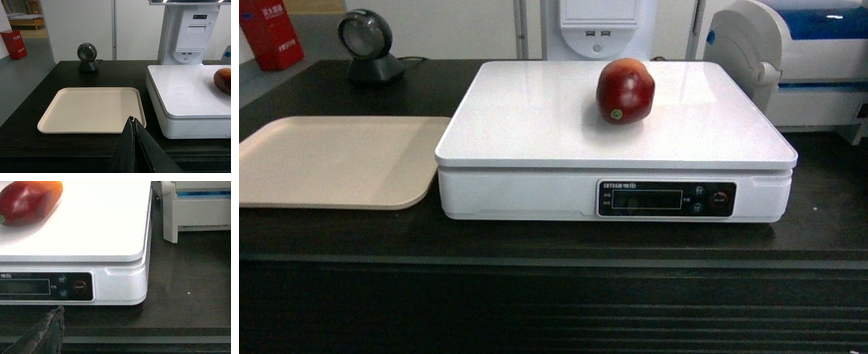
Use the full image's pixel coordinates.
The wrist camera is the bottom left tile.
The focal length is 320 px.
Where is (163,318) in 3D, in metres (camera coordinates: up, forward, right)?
(-0.064, 0.410, 0.061)

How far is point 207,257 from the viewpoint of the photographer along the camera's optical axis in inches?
20.08

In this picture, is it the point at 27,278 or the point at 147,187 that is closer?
the point at 27,278

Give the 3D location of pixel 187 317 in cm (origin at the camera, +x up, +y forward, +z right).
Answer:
(-6.3, 40.8, 9.1)

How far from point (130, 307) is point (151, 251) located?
0.141 m

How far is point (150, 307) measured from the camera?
0.428 m

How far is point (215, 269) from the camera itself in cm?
48.1

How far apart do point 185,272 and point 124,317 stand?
4.99 inches

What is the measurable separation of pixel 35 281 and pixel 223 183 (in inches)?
12.05

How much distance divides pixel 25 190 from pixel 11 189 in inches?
0.73

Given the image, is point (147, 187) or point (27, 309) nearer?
point (27, 309)

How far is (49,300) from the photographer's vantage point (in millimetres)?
407

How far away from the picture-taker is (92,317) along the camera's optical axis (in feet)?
1.372

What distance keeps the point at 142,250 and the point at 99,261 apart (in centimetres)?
5.2

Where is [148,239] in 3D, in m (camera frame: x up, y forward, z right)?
(0.039, 0.455, 0.047)

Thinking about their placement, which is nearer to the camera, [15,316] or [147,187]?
[15,316]

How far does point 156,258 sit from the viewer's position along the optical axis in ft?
1.708

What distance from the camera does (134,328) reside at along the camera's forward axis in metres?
0.401

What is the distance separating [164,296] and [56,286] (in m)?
0.143

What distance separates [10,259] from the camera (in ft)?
1.285

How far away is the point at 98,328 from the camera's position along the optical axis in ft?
1.325
